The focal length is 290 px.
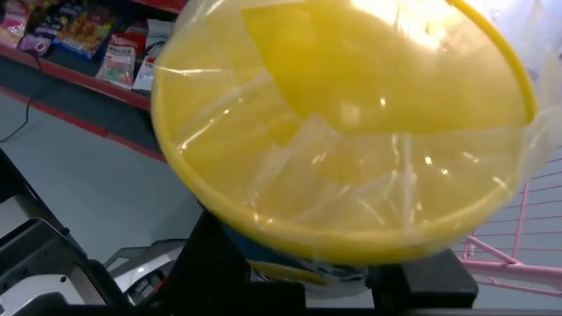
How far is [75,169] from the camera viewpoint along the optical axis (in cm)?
130.8

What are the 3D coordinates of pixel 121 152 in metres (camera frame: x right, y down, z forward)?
(-0.713, -0.030, 1.311)

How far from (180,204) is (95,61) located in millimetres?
597

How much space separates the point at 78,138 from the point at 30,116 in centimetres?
31.1

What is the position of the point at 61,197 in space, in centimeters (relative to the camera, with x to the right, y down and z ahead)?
(-95.5, 17.1, 127.2)

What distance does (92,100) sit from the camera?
4.346 ft

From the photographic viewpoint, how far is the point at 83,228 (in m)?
1.22

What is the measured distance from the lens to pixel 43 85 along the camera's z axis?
1380 millimetres

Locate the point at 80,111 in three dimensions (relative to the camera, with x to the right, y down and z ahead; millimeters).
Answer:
(-902, -214, 1311)

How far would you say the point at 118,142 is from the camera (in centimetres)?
129.4

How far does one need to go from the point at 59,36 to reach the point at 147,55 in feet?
1.09

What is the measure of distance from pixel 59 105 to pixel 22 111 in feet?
0.86

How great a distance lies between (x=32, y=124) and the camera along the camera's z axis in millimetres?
1400

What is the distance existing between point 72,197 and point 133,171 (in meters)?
0.28

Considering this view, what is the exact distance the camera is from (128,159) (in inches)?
51.07

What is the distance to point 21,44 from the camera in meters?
0.94

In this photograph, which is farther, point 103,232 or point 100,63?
point 103,232

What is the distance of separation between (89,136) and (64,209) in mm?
340

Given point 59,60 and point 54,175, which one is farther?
point 54,175

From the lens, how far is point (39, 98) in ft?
4.45
